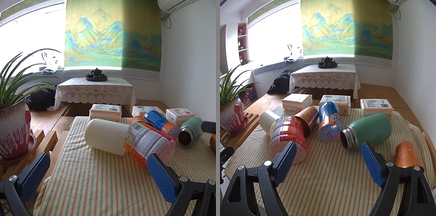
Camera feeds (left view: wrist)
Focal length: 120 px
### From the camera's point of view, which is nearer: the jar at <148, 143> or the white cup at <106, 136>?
The jar is nearer the lens.

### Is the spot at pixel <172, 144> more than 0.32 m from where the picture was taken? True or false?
False

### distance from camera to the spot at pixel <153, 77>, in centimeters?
Roughly 171.9 cm.

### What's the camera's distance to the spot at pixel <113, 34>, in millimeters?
Its depth is about 1461 mm.

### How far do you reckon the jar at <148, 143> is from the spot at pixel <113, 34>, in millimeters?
That's roughly 1686 mm.

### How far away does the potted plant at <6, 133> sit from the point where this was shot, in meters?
Estimated at 0.177 m.

